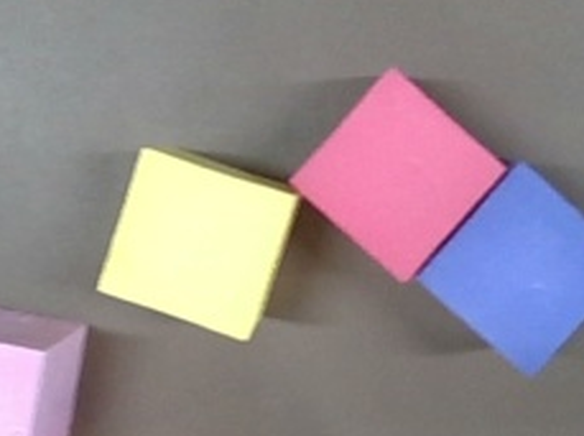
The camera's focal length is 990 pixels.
What's the minimum gripper opening that fits around the matt pink foam cube located at [399, 172]? Use m. Just the number.

0.060

What's the minimum gripper opening that fits around the yellow block located at [202, 233]? Use m. Just the number.

0.064

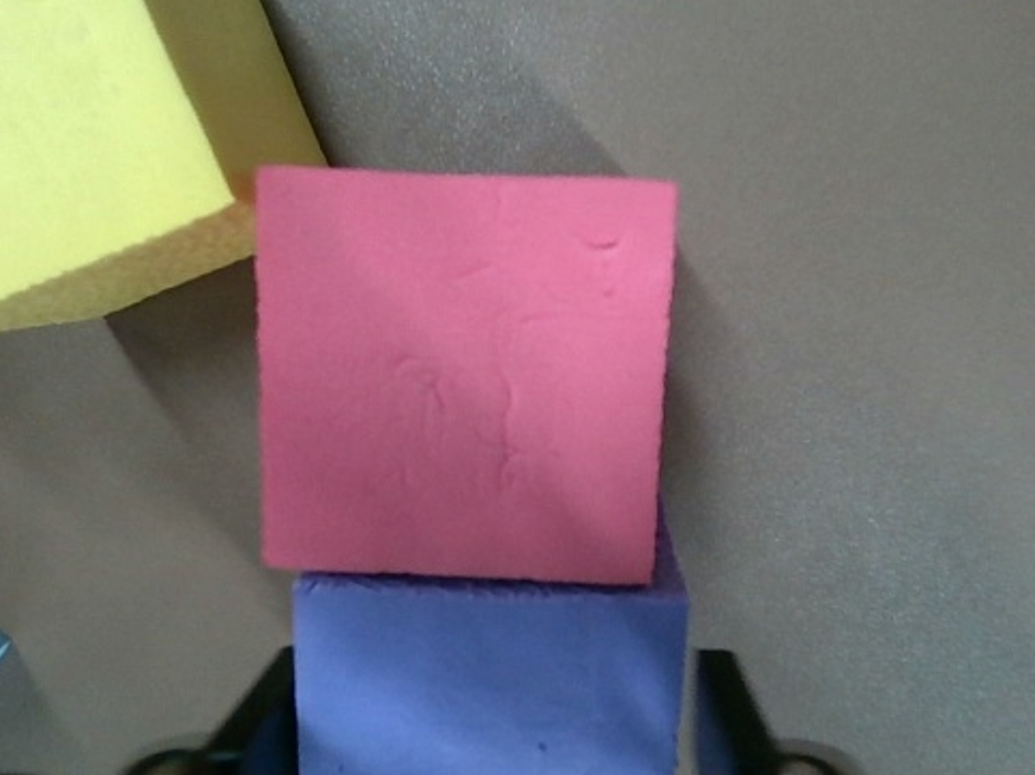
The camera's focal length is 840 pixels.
What's the minimum gripper opening that fits around the pink block located at [462, 329]? Use m. Just the number.

0.057

